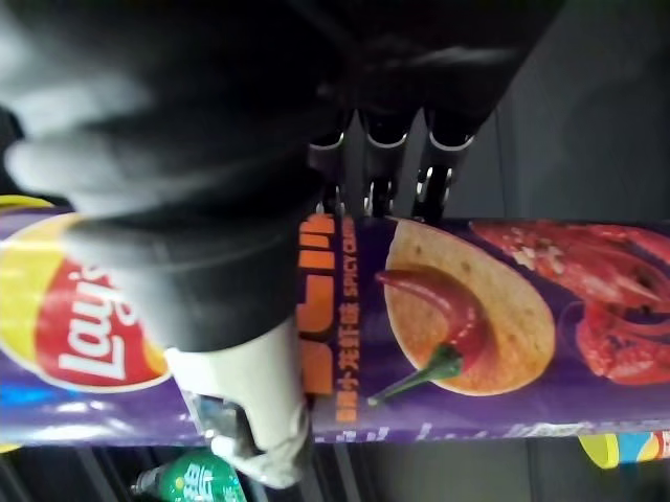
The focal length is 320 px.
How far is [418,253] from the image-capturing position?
93mm

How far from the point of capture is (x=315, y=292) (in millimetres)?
81

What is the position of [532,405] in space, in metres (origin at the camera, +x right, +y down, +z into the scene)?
(0.056, 0.039, 0.086)

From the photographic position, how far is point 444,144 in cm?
10.3

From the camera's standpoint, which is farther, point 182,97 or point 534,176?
point 534,176

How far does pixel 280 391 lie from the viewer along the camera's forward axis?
68 mm

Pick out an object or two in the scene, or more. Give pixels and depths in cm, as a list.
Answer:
- purple chips can (471, 315): 8.8 cm

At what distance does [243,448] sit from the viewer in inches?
2.81

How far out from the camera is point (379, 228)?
96 millimetres

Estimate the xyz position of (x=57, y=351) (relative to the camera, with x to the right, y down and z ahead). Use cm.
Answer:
(-6.3, 2.1, 7.5)

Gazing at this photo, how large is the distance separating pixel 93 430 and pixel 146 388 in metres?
0.018

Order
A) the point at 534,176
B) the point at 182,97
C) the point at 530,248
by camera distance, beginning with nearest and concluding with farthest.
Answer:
the point at 182,97 < the point at 530,248 < the point at 534,176

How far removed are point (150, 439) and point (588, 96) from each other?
40.4 centimetres

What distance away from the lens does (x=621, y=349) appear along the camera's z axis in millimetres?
88

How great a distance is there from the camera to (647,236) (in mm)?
101

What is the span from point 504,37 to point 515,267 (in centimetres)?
6.0

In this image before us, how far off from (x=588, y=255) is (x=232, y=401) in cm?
10.8

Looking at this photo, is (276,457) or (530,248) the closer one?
(276,457)
